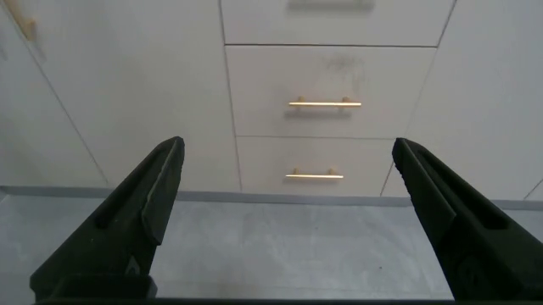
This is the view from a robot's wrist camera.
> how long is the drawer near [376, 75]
0.417m
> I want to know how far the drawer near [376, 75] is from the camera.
0.587m
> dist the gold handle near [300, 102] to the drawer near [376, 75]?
0.169m
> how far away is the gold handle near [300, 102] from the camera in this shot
0.631m
